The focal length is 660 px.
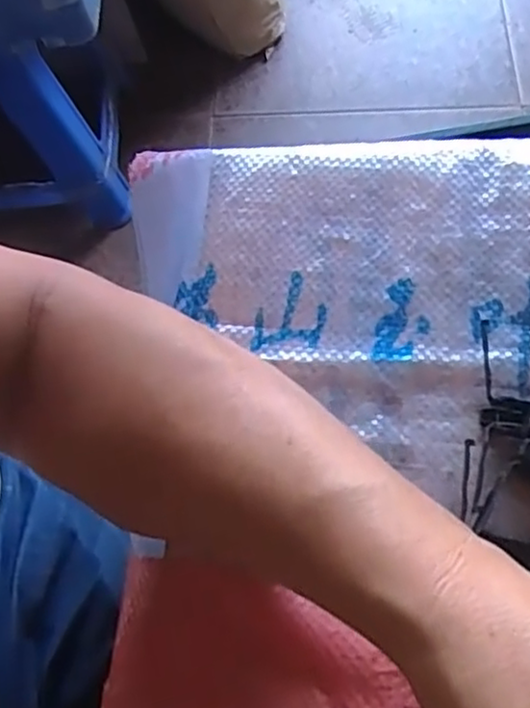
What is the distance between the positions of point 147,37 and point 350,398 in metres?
1.088

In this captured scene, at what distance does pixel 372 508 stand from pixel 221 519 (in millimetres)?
59

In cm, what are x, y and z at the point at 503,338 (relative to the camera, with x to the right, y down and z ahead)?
(11.7, -0.9, 31.9)

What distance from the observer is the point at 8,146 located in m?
1.010

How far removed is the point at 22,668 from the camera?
0.410m

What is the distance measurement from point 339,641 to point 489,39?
133.4cm

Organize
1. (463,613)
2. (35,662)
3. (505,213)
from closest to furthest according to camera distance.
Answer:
(463,613)
(505,213)
(35,662)

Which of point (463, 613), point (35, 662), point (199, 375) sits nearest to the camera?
point (463, 613)

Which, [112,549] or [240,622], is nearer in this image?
[240,622]

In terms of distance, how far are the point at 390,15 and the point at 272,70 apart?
0.300 m

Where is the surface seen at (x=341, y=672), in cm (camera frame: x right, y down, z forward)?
(3.2, 12.2, 29.1)

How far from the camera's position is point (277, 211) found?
35.2cm

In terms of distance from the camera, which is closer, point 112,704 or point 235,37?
point 112,704

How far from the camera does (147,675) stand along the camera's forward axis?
12.31 inches

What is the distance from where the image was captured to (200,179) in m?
0.375

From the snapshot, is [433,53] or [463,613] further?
[433,53]

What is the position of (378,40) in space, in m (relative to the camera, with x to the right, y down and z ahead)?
(0.244, -0.670, 1.301)

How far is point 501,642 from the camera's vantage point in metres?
0.185

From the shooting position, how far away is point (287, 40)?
127.0cm

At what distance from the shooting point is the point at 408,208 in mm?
345

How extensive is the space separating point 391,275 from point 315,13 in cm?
121.5

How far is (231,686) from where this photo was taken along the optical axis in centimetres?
29.7

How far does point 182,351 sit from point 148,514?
6.9cm
